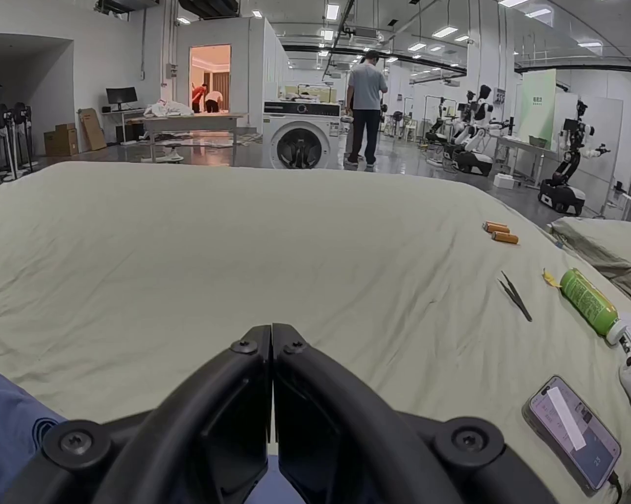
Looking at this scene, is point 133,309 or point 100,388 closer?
point 100,388

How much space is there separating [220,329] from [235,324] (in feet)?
0.065

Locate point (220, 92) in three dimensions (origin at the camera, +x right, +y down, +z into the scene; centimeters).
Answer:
(-239.7, -406.5, 602.9)

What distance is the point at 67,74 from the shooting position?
2995mm

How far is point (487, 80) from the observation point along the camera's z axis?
503.0cm

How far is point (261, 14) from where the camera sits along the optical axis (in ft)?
20.369

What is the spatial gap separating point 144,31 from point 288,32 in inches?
168.32

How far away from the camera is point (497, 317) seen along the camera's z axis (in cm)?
36.4

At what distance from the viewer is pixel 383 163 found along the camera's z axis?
4.385 m

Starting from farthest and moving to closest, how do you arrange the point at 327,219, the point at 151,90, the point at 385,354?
the point at 151,90, the point at 327,219, the point at 385,354

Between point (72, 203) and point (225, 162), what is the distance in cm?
335.3

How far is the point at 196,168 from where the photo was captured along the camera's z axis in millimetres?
964

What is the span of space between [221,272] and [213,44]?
730.2 centimetres

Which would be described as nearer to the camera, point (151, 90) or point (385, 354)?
point (385, 354)

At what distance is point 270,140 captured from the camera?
196.5 centimetres

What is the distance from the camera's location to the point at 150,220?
54.0 cm

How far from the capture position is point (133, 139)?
15.749 feet

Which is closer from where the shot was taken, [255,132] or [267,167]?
[267,167]

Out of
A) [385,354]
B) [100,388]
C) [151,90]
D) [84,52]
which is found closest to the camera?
[100,388]

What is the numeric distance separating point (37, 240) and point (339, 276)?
2.044 ft

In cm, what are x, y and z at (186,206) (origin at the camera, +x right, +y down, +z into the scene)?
(-31.8, -10.6, 62.9)

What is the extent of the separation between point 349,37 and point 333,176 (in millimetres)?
8051

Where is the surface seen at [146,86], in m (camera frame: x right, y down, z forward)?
(-3.952, -3.827, 4.914)
